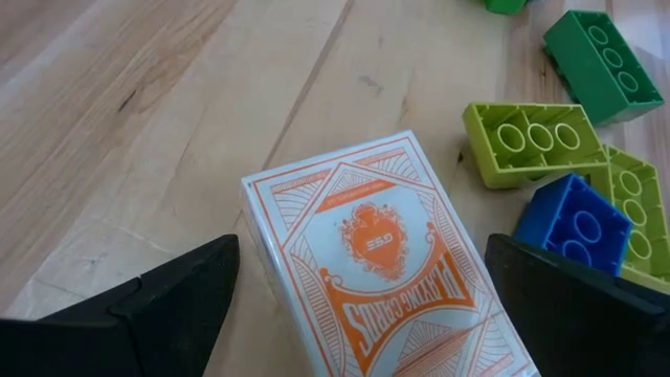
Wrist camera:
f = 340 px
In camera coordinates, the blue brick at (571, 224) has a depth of 129 millimetres.
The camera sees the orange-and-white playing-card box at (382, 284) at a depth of 103 millimetres.
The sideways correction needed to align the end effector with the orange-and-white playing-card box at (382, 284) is 4 millimetres to the right.
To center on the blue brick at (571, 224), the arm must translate right.
